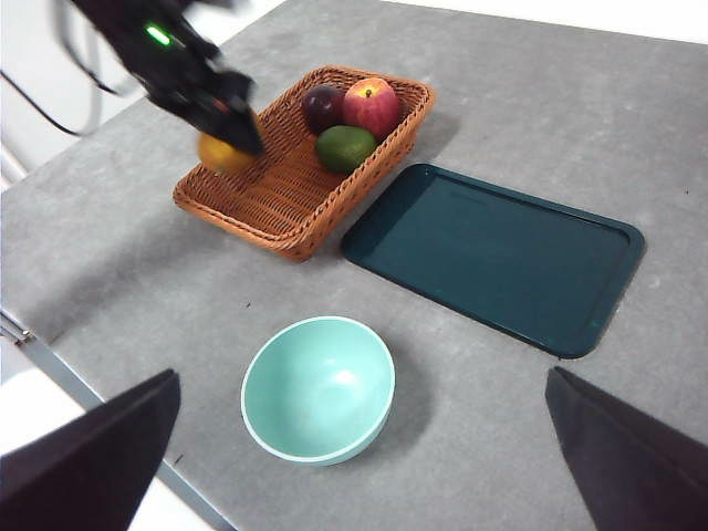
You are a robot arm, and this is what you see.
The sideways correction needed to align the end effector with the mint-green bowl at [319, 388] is 4 centimetres to the left.
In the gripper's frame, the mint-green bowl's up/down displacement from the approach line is 19 centimetres down.
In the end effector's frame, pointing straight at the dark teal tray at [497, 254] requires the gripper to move down.
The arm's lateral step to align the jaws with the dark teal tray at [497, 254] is 13 centimetres to the right.
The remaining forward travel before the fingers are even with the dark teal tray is 36 centimetres.
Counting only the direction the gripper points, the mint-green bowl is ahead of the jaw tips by 26 centimetres.
